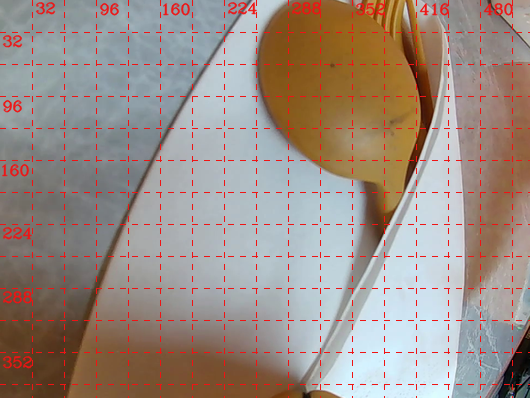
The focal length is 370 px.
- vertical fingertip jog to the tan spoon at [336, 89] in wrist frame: Up 7 cm.
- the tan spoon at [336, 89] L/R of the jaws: Right.
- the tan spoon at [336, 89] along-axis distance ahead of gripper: 1 cm.
